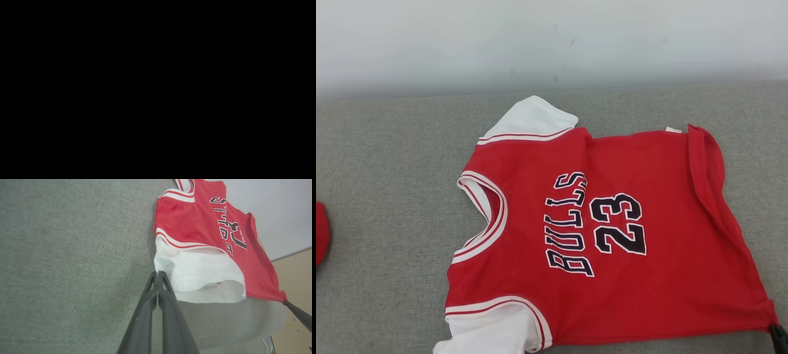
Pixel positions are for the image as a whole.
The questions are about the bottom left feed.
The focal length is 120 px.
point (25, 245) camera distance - 9.2 cm
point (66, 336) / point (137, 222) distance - 14.4 cm
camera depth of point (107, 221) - 13.4 cm
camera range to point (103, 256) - 12.4 cm
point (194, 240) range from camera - 18.6 cm
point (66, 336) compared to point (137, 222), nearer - point (66, 336)
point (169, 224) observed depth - 16.9 cm
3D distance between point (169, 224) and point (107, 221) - 8.3 cm
